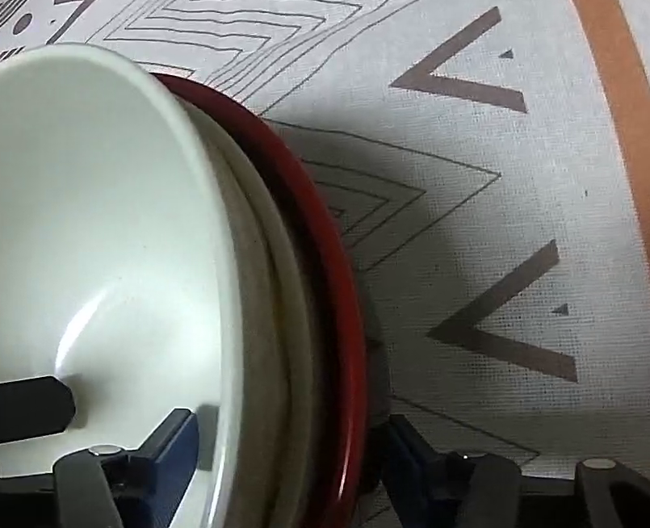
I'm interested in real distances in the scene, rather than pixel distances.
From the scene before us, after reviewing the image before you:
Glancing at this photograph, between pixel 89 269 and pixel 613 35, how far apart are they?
0.187 meters

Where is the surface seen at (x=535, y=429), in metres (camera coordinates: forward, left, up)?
(0.159, -0.060, -0.046)

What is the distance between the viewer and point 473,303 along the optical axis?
0.570 ft

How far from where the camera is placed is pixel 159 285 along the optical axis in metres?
0.174

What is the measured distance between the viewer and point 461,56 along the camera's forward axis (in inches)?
7.54

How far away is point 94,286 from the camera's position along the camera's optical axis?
0.593 ft

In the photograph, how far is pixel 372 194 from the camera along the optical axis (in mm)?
193

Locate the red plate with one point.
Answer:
(344,313)

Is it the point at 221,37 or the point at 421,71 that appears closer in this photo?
the point at 421,71

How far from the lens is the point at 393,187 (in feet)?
0.626

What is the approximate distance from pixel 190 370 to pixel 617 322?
0.405 ft

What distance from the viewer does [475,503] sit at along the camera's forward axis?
0.079 meters

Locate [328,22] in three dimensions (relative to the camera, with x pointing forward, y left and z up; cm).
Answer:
(21.8, -0.2, 9.3)

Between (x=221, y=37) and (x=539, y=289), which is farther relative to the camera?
(x=221, y=37)

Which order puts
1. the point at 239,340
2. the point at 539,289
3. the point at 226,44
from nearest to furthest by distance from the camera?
the point at 239,340 → the point at 539,289 → the point at 226,44

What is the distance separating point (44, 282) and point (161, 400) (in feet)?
0.182

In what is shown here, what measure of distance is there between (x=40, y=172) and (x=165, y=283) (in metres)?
0.050

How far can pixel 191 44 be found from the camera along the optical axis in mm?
242

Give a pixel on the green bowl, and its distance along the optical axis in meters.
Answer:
(29,249), 0.175 meters
